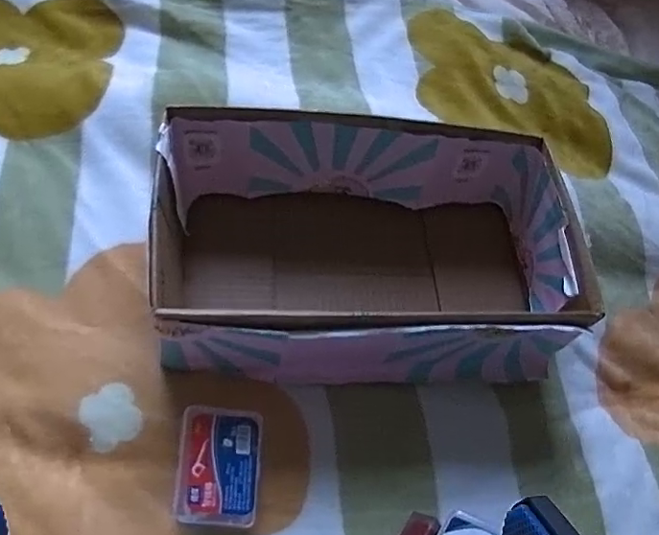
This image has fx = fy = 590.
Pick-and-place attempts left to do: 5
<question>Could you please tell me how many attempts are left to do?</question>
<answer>5 attempts</answer>
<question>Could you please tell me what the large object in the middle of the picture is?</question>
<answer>It is an open, empty cardboard box.</answer>
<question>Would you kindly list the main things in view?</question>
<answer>A cardboard box, a small plastic case with a red and blue label, and a patterned cloth</answer>
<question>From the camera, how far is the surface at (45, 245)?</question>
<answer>44.4cm.</answer>
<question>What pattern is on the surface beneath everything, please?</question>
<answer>Stripes and large flowers</answer>
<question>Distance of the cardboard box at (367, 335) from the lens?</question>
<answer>36.7cm.</answer>
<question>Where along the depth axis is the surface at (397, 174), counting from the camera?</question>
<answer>49.7cm.</answer>
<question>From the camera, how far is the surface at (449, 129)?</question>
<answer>46.4cm.</answer>
